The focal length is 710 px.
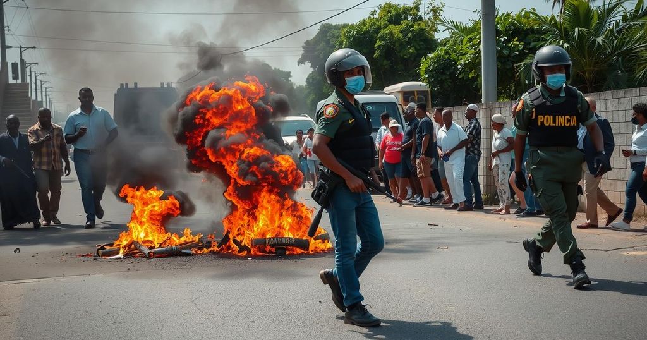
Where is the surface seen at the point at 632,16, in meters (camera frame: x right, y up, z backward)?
(7.33, 3.65, -16.92)

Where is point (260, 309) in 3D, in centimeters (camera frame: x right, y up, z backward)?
(-48, -105, -536)

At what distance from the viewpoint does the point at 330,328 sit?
4.80 meters

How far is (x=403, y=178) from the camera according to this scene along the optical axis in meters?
14.5

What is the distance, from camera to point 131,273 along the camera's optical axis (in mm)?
6941

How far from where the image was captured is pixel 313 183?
20.6m

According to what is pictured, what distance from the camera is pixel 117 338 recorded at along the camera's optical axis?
15.4 feet

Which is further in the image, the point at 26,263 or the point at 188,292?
the point at 26,263

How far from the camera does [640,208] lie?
10148 mm

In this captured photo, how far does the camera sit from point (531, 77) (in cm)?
1622

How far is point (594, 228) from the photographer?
9.51 m

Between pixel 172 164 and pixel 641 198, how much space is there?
22.4 ft

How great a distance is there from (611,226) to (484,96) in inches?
210

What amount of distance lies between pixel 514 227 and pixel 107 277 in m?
5.61

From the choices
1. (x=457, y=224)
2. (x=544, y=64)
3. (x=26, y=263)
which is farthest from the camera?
(x=457, y=224)

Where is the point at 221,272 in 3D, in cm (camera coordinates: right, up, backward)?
(-98, -99, -687)

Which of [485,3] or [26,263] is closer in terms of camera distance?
[26,263]

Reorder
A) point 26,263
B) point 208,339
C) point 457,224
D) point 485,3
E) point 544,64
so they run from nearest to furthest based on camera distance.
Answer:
1. point 208,339
2. point 544,64
3. point 26,263
4. point 457,224
5. point 485,3

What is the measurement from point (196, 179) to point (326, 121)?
5.46 meters

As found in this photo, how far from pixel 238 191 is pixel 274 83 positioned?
2.14m

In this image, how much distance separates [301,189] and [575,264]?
15.1m

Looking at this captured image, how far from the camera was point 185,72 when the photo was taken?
39.3 feet

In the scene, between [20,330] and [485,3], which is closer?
[20,330]
